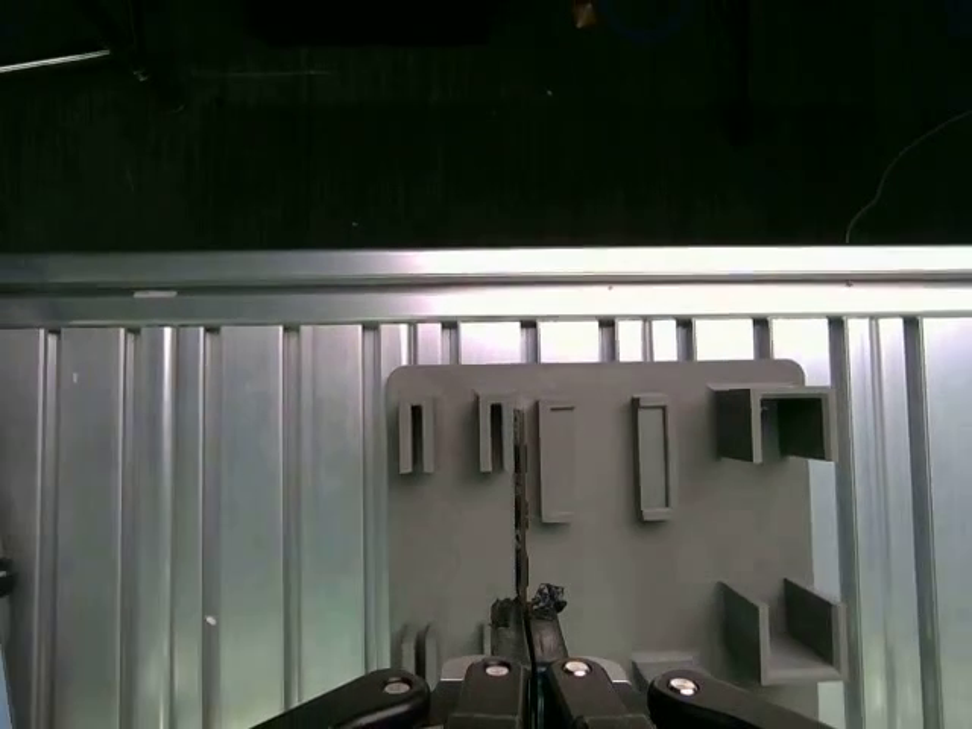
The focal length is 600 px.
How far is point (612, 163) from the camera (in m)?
1.116
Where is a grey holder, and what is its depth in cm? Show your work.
Pixel: (805, 649)
Edge pixels: (723, 636), (844, 628)
Apparent size = sqrt((844 - 723)^2 + (636 - 628)^2) = 121 px
Actual size ≈ 5.2 cm
Distance from the camera = focal length * actual size / apparent size = 600 * 5.2 / 121 = 25.8 cm
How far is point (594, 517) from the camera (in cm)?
29.2
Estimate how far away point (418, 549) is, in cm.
29.1
